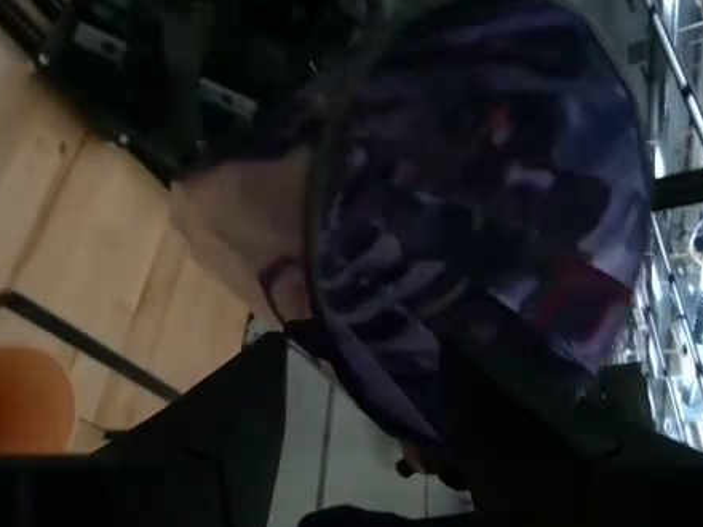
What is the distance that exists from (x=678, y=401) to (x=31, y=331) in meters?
4.95

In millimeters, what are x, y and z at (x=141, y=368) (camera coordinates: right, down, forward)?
(-230, 114, 551)

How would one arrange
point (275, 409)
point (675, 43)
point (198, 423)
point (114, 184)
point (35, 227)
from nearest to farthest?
1. point (198, 423)
2. point (275, 409)
3. point (35, 227)
4. point (114, 184)
5. point (675, 43)

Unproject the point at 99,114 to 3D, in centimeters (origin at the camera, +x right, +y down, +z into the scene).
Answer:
(-26.8, -15.9, 53.4)

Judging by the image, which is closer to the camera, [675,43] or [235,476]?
[235,476]

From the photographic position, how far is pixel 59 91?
1.663 feet

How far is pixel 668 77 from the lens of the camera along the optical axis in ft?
15.86

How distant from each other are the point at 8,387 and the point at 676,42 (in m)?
5.84

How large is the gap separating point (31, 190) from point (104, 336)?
0.516 feet

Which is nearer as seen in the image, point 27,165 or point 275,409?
point 275,409

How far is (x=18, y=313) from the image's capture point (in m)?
0.43

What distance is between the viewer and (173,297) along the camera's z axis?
0.62 meters

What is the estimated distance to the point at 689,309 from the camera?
4.37 m

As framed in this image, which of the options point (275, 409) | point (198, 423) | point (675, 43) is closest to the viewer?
point (198, 423)

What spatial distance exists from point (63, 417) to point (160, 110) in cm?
17.6

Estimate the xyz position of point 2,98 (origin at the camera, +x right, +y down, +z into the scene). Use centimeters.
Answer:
(-31.7, -15.0, 44.8)

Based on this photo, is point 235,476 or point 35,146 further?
point 35,146

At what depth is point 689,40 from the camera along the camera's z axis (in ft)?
15.41

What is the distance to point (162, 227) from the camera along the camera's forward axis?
0.62 metres

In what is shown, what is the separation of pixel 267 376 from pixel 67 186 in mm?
505

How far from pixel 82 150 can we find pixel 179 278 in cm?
18.7

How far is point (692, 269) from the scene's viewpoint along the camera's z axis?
4390 mm

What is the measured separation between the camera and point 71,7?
50.1cm
